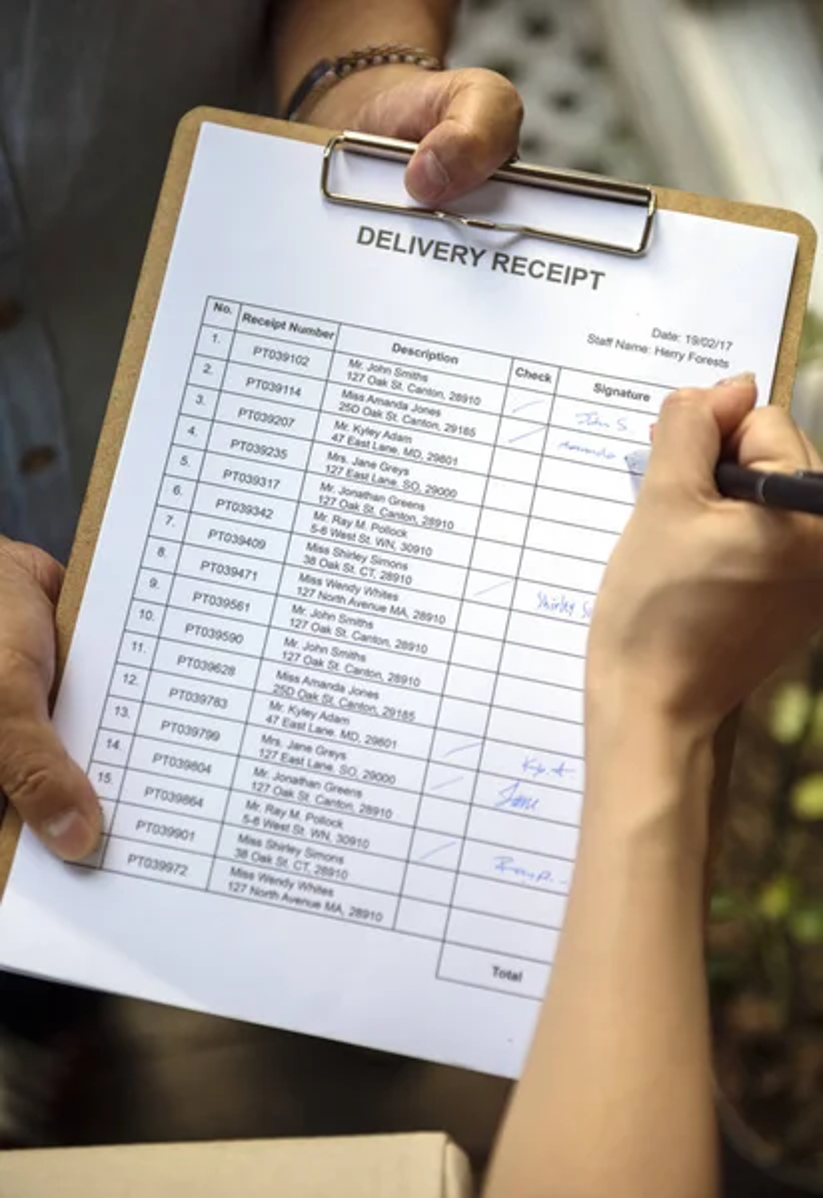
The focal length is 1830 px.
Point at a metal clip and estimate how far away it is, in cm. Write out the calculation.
Pixel: (504, 174)
Opposite edges: (324, 162), (652, 218)
Apparent size = sqrt((652 - 324)**2 + (218 - 162)**2) = 333 px
Real size ~ 11.7 cm
Depth = focal length * real size / apparent size = 1830 * 11.7 / 333 = 64.3 cm
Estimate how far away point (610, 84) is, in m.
0.952
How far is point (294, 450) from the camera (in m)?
0.645
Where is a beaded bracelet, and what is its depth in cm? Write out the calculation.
Pixel: (352, 66)
Opposite edges: (286, 106), (426, 50)
Apparent size = sqrt((426 - 286)**2 + (106 - 50)**2) = 151 px
Real size ~ 6.0 cm
Depth = focal length * real size / apparent size = 1830 * 6.0 / 151 = 72.7 cm
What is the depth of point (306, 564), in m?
0.637
